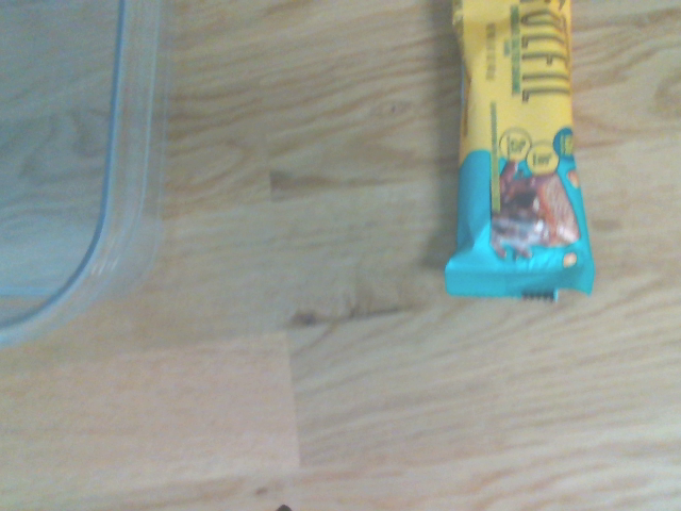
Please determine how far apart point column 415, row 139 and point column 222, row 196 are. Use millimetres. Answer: 85 millimeters
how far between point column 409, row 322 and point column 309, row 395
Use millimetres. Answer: 51 millimeters
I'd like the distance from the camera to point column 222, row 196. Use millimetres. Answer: 275 millimeters
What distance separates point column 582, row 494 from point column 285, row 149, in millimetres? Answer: 181 millimeters
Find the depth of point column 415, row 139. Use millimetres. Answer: 271 millimeters
